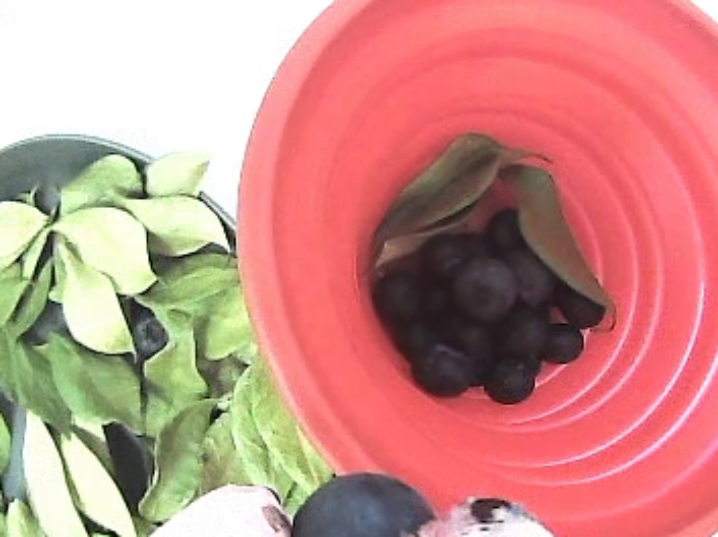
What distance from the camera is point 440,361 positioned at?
0.185 meters

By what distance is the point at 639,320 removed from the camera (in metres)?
0.202

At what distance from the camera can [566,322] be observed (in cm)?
20.6

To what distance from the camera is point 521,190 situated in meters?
0.201

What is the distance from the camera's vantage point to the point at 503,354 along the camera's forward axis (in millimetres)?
196

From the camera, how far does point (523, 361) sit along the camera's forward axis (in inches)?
7.72

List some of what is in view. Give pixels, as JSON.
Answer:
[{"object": "red cup", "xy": [672, 241]}]

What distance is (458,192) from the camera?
0.193m

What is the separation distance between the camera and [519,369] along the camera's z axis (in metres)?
0.194
